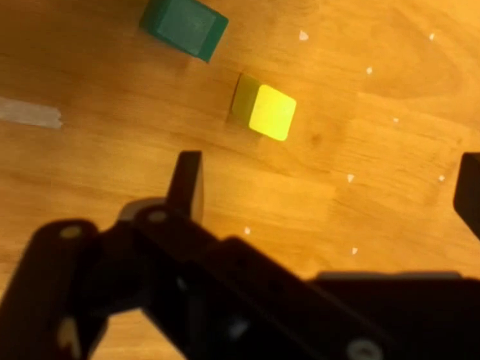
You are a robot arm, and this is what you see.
Input: From this photo, how wide is the yellow cube seen at (262,110)?
(a) 4.9 cm
(b) 1.6 cm
(c) 8.5 cm
(d) 2.8 cm
Output: (d) 2.8 cm
Input: Tell me the distance from the viewpoint to the yellow cube seen at (262,110).
(a) 57.5 cm
(b) 29.5 cm
Output: (b) 29.5 cm
Input: What's the biggest dimension of the yellow cube seen at (262,110)?
(a) 4.2 cm
(b) 7.5 cm
Output: (a) 4.2 cm
